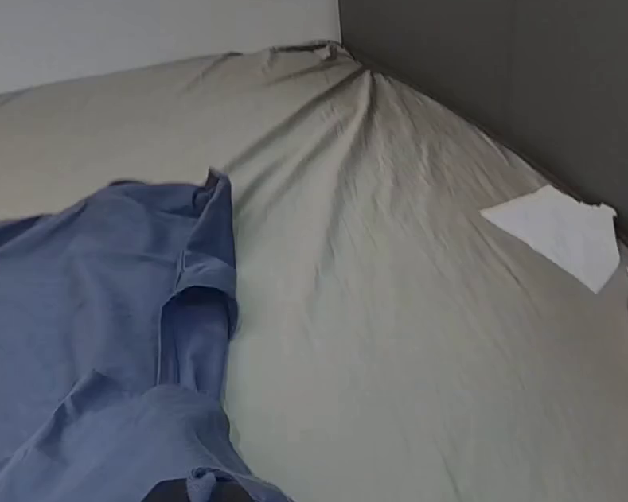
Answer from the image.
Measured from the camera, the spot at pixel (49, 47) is 40.2 inches away.
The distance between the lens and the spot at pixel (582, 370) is 13.4 inches.
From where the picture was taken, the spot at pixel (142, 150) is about 25.5 inches away.
